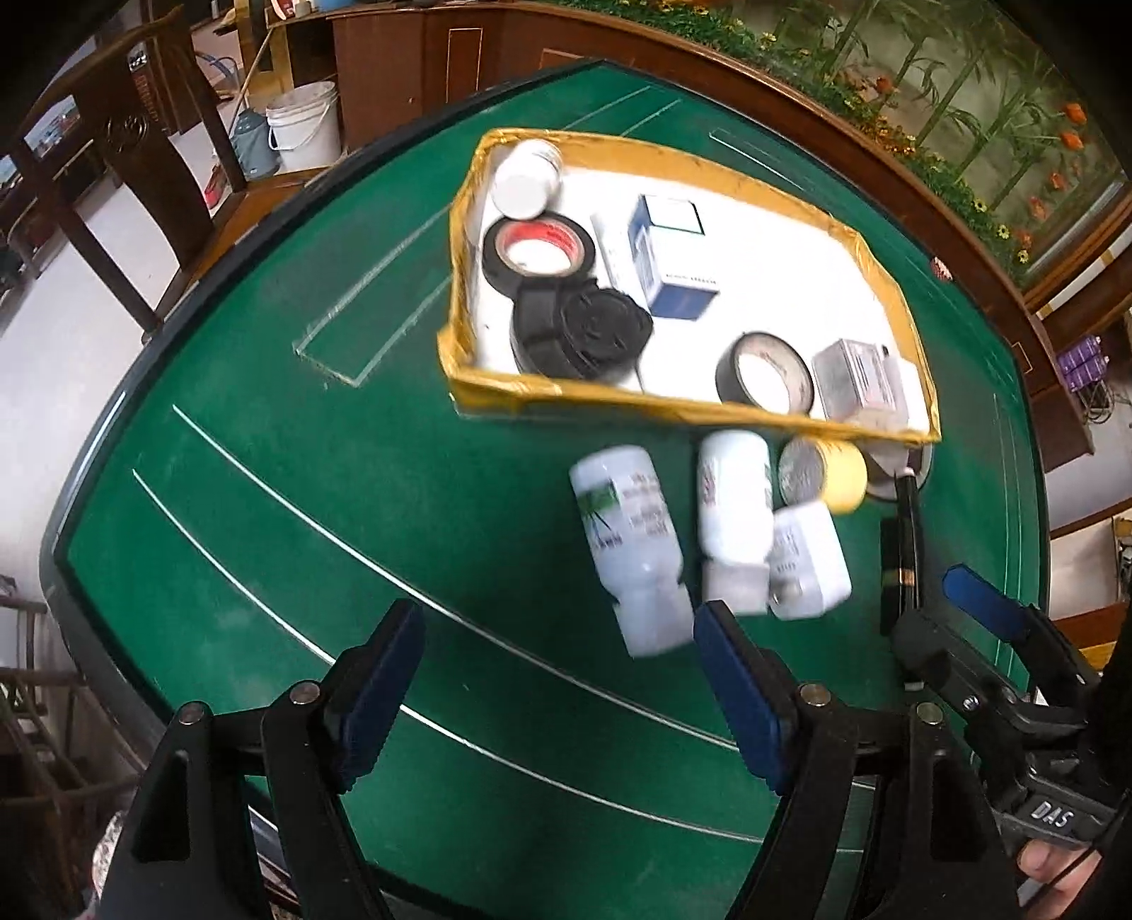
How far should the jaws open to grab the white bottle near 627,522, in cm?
Around 3.3 cm
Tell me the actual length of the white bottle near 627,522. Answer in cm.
Around 8.0 cm
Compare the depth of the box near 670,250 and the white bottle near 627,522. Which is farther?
The box
